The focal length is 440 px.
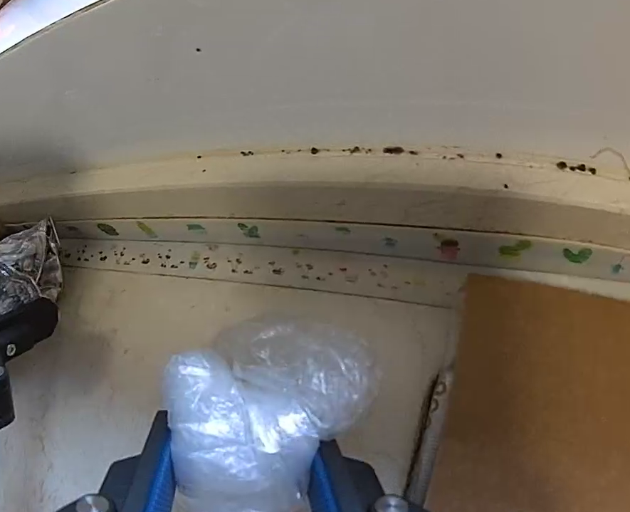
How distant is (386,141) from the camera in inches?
5.30

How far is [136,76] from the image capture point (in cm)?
12.8

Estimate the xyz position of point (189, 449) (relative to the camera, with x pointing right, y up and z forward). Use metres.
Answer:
(-0.029, -0.047, 0.095)

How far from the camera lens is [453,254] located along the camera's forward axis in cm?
14.9

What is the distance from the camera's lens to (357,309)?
0.511 ft

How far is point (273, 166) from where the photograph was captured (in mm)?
149

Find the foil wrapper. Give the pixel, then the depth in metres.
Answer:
(11, 276), 0.158 metres

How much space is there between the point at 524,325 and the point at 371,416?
2.27 inches

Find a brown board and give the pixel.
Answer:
[609, 461]

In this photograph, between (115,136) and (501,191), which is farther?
(115,136)

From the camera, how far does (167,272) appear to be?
0.608ft

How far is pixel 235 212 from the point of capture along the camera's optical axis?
16.5cm

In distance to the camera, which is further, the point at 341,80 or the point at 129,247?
the point at 129,247

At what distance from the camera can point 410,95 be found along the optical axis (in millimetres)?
118

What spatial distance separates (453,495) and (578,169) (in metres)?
0.104

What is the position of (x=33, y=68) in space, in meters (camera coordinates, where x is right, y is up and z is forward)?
(-0.099, 0.074, 0.126)

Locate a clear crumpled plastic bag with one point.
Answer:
(260, 426)

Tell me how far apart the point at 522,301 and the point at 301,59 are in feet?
0.326

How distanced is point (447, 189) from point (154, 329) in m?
0.127

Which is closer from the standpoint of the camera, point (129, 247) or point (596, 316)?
point (596, 316)
